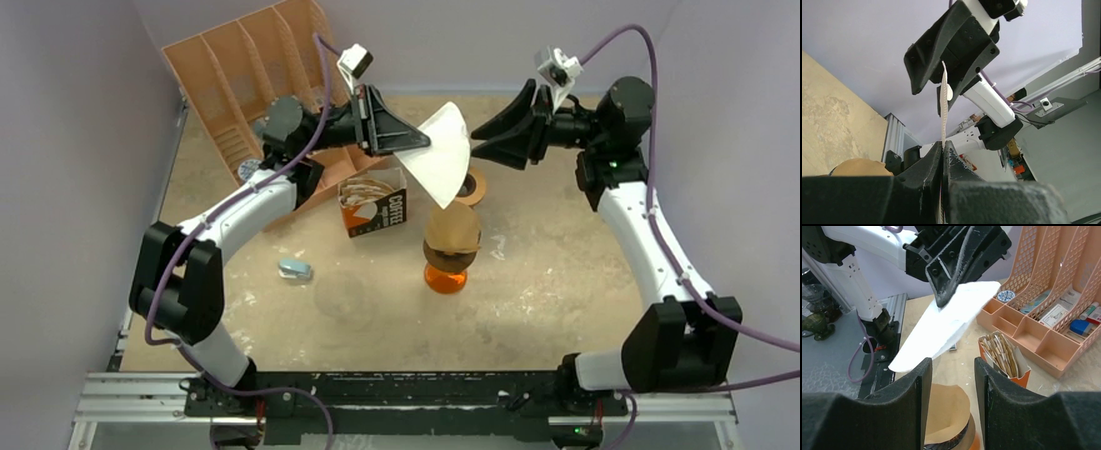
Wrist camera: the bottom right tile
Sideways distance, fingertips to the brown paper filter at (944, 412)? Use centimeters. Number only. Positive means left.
1.3

